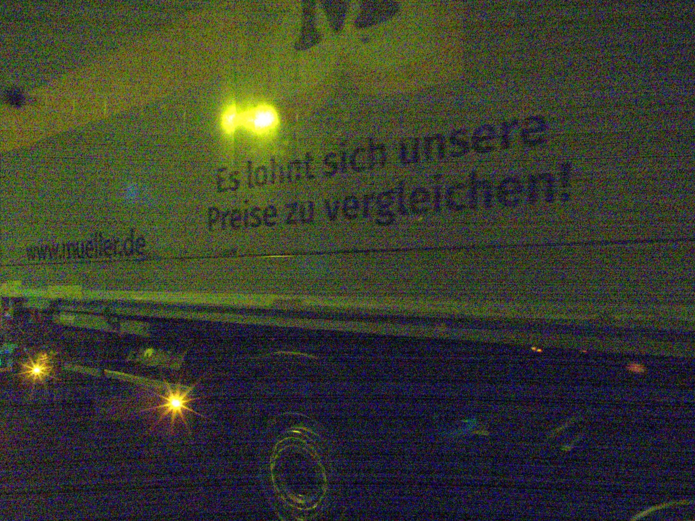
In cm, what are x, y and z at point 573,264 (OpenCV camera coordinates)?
(71, 1, 135)

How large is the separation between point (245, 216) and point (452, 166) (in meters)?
0.99

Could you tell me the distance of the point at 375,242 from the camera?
5.68 feet

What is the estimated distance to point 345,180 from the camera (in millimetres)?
1840

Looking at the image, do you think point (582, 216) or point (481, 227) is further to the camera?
point (481, 227)

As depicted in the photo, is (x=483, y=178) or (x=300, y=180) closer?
(x=483, y=178)

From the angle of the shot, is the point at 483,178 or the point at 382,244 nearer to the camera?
the point at 483,178

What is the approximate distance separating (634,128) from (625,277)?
42 cm

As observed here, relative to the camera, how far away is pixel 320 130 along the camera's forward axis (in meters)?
1.98

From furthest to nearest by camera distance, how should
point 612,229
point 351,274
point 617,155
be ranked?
point 351,274 > point 612,229 > point 617,155

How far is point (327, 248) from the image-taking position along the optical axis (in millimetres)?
1918

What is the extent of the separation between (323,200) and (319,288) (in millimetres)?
390

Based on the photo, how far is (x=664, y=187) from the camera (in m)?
1.25

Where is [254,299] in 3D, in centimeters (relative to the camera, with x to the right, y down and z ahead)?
(-46, 18, 207)

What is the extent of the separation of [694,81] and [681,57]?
0.14m

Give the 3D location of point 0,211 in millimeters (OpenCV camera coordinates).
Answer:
(-3047, -411, 3667)

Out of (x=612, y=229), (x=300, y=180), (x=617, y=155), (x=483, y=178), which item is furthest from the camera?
(x=300, y=180)

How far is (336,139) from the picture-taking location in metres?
1.73

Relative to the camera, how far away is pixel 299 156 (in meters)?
2.02

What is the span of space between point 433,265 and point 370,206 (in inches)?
15.1

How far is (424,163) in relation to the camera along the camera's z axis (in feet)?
5.42

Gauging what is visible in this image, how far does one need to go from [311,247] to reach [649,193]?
1.27m

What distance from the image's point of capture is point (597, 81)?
4.22ft
